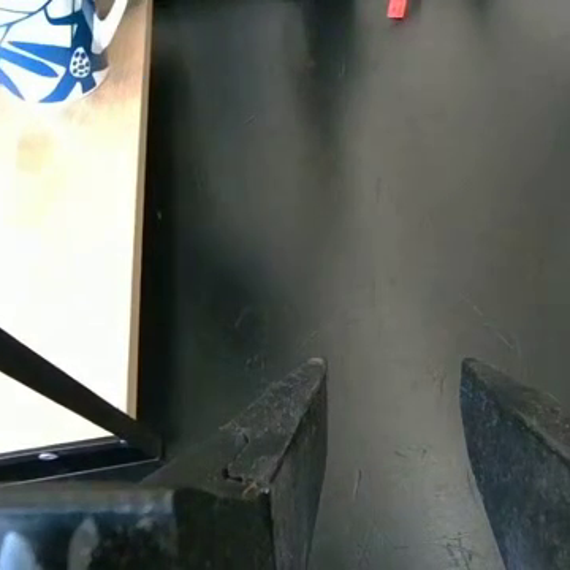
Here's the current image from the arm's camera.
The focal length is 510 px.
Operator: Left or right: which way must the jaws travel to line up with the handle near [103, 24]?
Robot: left
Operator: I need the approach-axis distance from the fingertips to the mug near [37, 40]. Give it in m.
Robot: 0.216 m
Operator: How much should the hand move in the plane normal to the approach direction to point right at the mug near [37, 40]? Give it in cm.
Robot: 18.5 cm to the left, 9.0 cm up
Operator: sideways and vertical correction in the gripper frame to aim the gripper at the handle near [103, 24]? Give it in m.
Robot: 0.167 m to the left, 0.104 m up
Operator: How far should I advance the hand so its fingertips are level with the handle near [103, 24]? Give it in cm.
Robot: 26.2 cm
